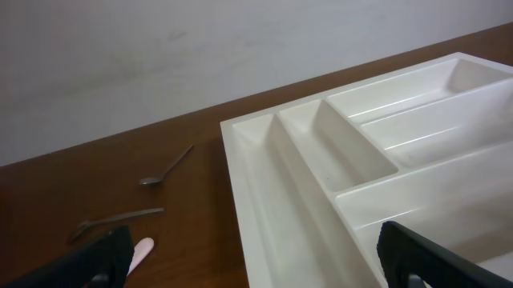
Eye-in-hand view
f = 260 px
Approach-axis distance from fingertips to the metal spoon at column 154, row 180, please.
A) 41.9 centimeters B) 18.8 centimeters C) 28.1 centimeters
C)
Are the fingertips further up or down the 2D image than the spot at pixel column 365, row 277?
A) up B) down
A)
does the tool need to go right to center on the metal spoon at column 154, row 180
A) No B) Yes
A)
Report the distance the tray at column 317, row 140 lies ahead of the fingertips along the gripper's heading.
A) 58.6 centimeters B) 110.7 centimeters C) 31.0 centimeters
C)
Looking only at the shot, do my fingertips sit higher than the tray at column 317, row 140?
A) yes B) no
B)
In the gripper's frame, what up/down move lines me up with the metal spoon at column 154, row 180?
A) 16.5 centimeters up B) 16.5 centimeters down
B)
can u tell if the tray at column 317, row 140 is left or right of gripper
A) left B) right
B)
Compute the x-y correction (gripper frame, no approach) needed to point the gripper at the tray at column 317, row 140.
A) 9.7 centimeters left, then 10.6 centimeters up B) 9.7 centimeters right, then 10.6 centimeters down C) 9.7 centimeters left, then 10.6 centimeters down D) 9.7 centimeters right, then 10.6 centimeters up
B)
